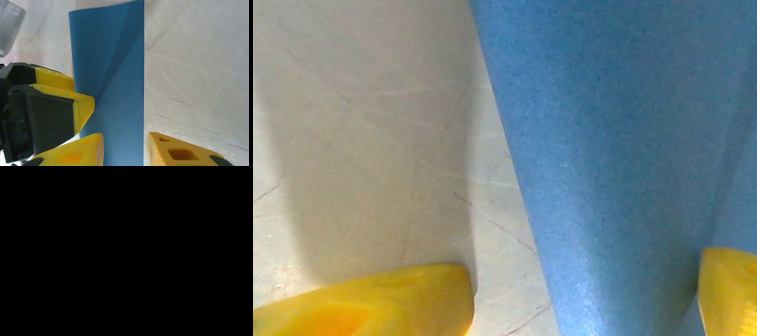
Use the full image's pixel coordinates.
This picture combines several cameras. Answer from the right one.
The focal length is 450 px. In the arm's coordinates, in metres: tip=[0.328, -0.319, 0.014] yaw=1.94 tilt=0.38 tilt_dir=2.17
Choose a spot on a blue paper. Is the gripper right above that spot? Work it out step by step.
Blue paper: at (671, 56)
Where the gripper would land: (576, 272)
Gap right in the picture ≈ 0.019 m
Gap up in the picture ≈ 0.044 m
Picture right, in the arm's axes = (cos(yaw), sin(yaw)) = (cos(1.94), sin(1.94)) = (-0.361, 0.933)
Picture up, in the arm's axes = (-sin(yaw), cos(yaw)) = (-0.933, -0.361)
Move = gap right · picture right + gap up · picture up = 0.019 · (-0.361, 0.933) + 0.044 · (-0.933, -0.361) = (-0.048, 0.002) m
Goal = tip + move = (0.328, -0.319) + (-0.048, 0.002) = (0.280, -0.317) m
Distance to move = √((-0.048)² + 0.002²) = 0.048 m
Lined up (within 0.02 m)? 0.048 ≥ 0.02, so no
